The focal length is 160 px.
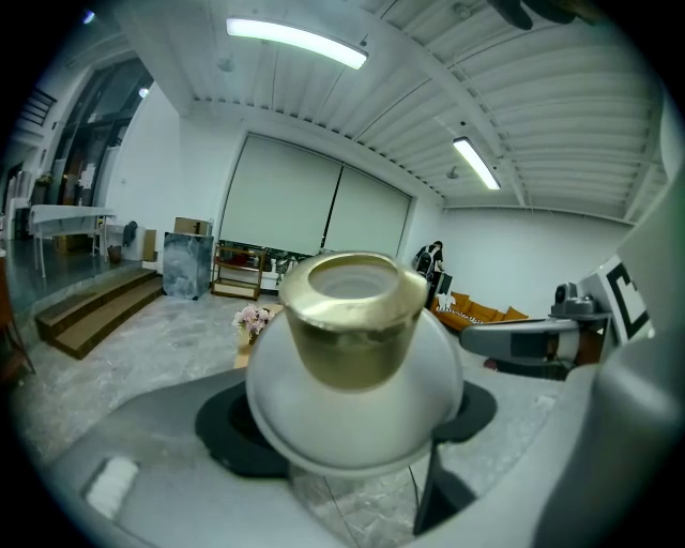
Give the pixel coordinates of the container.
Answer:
(353, 359)

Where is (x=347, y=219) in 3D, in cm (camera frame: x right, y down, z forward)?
(2.3, -99.1, 272.0)

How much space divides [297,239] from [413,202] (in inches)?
94.97

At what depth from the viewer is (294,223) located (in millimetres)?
2416

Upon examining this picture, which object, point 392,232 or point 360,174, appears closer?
point 360,174

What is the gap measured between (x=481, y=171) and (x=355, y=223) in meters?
2.043

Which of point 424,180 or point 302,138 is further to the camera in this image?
point 424,180

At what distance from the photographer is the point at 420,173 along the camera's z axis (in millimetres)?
2575

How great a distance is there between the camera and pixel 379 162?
7.876 feet

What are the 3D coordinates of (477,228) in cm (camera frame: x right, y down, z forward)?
(263.0, -96.6, 263.1)

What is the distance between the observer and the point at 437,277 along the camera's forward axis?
2.864m

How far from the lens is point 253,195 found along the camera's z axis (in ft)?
6.765

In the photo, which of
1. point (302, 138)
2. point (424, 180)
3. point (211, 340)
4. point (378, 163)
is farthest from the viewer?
point (424, 180)

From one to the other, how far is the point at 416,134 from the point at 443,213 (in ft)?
7.256

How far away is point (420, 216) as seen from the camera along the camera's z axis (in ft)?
10.006

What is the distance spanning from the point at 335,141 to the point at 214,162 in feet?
5.870

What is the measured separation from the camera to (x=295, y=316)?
62mm

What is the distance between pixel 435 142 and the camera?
1.623 metres
